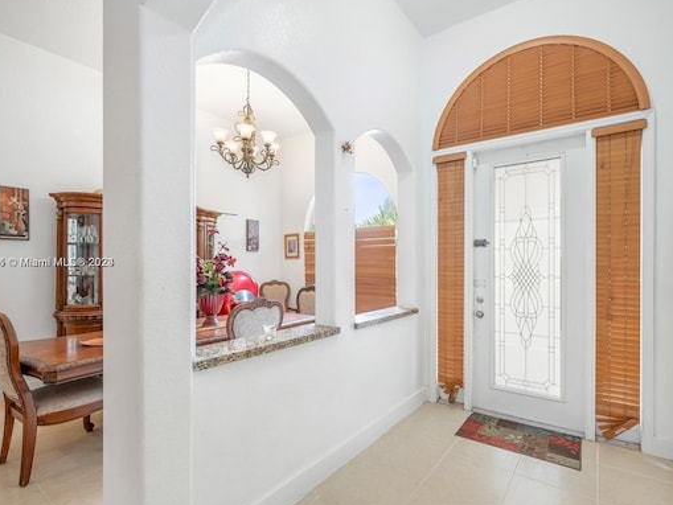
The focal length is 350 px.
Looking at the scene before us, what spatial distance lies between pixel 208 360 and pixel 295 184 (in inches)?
178

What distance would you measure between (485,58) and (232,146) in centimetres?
261

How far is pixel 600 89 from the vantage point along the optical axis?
7.91ft

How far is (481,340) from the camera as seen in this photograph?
2.92 meters

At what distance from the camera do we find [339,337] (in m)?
2.27

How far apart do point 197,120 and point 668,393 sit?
5706mm

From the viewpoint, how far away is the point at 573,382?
2.48 meters

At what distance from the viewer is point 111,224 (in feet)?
4.76

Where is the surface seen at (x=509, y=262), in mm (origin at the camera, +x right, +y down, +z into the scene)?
(1448, 85, 2814)

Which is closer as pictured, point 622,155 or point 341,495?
point 341,495

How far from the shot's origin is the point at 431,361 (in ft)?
10.3

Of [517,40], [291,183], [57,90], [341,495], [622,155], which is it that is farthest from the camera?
[291,183]

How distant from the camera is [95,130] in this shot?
4088mm

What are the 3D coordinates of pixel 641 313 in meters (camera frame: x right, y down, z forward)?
(2.08, 0.42, 2.21)

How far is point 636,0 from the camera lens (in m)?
2.30

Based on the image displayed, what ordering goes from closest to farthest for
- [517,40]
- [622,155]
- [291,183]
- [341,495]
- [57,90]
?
1. [341,495]
2. [622,155]
3. [517,40]
4. [57,90]
5. [291,183]

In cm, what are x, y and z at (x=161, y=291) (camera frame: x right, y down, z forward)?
(-65, 15, 139)

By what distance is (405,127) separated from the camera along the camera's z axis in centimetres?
300

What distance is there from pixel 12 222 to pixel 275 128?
3.30 metres

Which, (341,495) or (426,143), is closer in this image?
(341,495)

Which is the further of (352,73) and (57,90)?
(57,90)

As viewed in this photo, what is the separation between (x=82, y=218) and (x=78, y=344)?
1.56 m

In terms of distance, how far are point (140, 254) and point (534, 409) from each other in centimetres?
290
